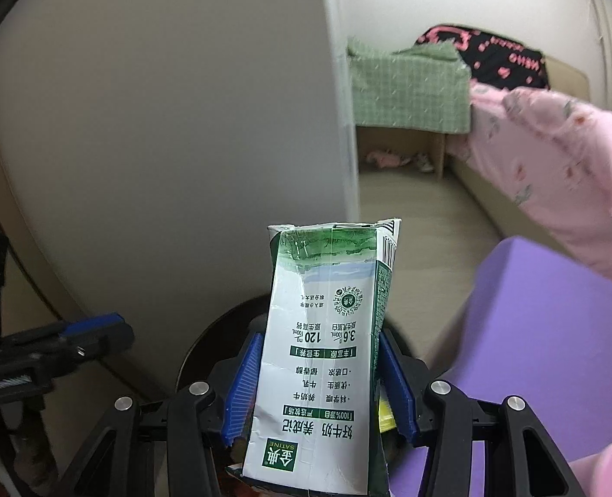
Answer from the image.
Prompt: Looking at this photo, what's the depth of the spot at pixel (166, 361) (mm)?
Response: 439 millimeters.

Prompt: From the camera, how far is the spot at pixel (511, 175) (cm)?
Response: 83.9 centimeters.

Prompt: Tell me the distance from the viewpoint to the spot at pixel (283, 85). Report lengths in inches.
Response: 6.1 inches.

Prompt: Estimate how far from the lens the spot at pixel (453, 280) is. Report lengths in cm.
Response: 88.6 centimeters.

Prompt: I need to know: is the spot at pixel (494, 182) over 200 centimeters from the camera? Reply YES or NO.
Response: NO.

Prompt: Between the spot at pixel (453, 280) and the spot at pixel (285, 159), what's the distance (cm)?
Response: 91.5 centimeters.

